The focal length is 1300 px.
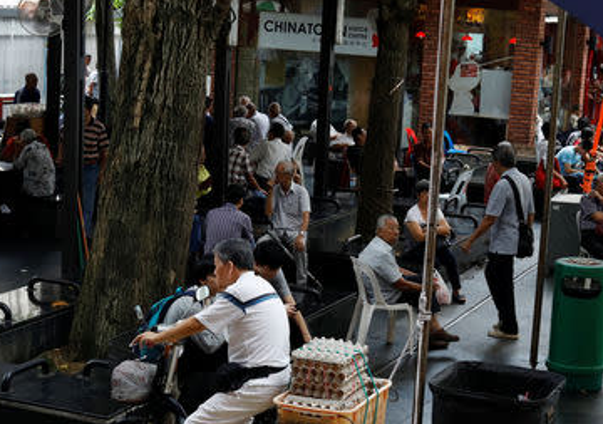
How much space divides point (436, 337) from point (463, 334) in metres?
0.62

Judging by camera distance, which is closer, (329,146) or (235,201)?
(235,201)

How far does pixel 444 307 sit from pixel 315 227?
3620mm

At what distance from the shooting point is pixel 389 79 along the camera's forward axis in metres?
15.2

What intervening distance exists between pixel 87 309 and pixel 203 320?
3.67 meters

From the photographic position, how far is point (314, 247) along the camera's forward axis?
15309 millimetres

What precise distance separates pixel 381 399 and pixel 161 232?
11.3ft

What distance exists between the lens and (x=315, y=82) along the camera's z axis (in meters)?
28.4

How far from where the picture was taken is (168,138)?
9838 millimetres

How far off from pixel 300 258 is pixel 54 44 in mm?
8033

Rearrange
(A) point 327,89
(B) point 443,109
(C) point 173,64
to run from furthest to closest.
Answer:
(A) point 327,89, (C) point 173,64, (B) point 443,109

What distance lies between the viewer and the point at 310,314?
37.6ft

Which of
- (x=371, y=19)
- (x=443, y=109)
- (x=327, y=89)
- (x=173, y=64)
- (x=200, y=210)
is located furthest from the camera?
(x=371, y=19)

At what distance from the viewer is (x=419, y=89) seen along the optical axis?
26.4 m

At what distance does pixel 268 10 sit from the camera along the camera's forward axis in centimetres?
2534

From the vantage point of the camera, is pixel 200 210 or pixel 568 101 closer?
pixel 200 210

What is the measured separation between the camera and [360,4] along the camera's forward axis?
89.2ft

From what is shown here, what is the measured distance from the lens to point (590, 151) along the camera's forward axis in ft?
64.3

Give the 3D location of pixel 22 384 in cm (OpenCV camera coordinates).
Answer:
(-185, 115, 868)

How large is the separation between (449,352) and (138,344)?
5.00 metres

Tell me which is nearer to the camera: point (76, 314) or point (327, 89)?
point (76, 314)

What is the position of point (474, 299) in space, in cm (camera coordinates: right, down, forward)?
(181, 91, 1359)

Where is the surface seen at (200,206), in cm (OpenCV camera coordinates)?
(-120, -6, 1547)
